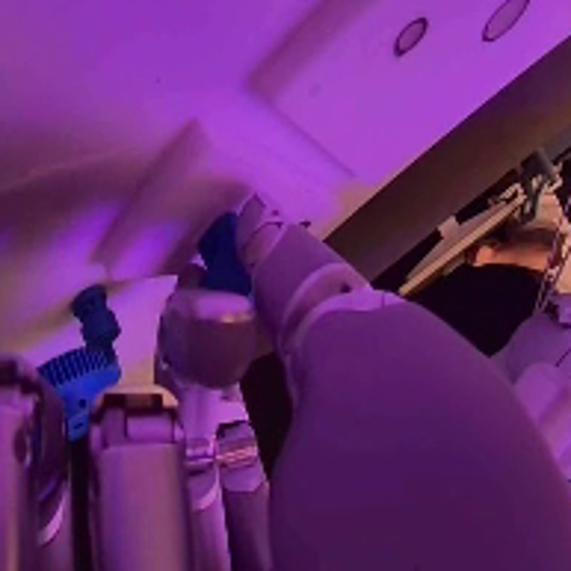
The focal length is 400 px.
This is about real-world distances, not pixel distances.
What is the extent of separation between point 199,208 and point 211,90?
0.113 feet

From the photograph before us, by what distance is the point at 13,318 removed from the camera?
0.108m

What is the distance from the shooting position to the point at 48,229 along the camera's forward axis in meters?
0.093

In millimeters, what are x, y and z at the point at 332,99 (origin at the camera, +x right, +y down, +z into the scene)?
(14, -44, 114)

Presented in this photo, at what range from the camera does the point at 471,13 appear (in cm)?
11.1

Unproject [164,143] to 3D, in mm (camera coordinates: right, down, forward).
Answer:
(-31, -30, 98)

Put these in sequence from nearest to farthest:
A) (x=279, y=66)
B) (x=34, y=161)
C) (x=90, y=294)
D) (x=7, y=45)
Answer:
(x=7, y=45) < (x=34, y=161) < (x=279, y=66) < (x=90, y=294)

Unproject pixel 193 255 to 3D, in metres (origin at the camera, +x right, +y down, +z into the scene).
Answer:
(-0.033, -0.009, 0.142)

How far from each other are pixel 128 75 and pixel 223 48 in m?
0.022

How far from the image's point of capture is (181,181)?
10.5cm

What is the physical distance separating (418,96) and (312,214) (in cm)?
6.3

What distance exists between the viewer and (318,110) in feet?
0.377

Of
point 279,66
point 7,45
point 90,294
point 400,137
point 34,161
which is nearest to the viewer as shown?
point 7,45

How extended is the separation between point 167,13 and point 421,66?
9.0cm

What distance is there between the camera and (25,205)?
0.081 metres

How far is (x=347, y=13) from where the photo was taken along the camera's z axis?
0.293 feet

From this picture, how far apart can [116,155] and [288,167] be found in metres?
0.065

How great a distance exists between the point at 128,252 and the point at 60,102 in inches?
1.98

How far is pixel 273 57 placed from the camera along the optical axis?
0.096m

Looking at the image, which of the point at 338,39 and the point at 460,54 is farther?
the point at 460,54

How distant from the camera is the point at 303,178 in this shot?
0.154 m
